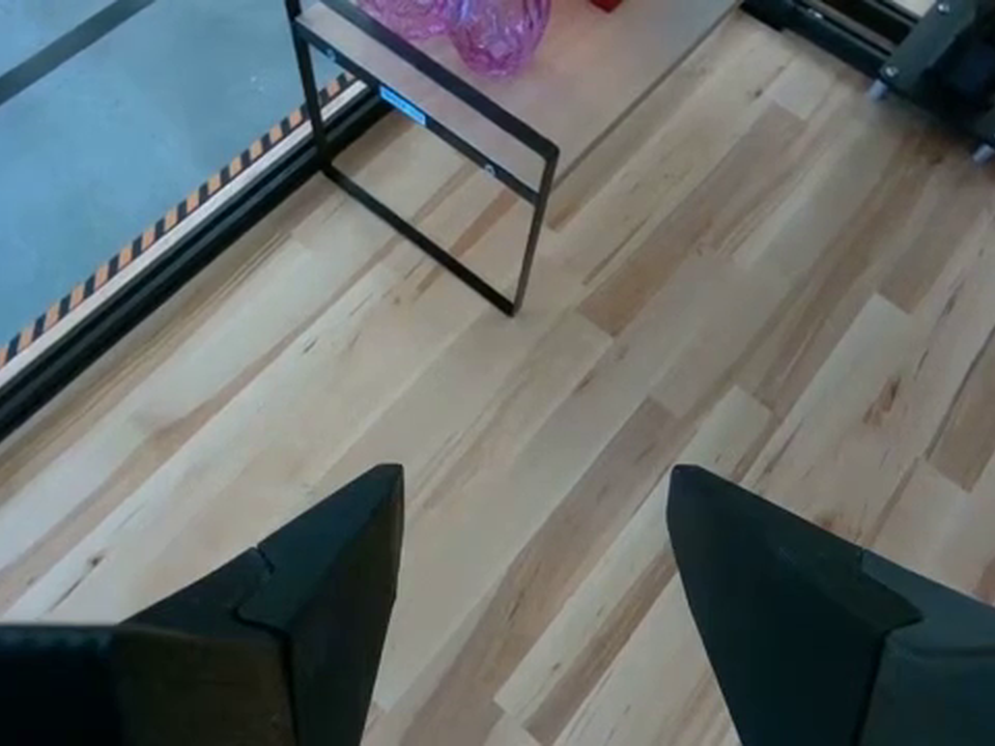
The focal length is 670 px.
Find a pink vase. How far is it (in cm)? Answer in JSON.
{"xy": [496, 32], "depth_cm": 37.9}
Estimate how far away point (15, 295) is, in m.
1.429
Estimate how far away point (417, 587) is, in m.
0.439
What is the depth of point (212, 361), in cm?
48.7
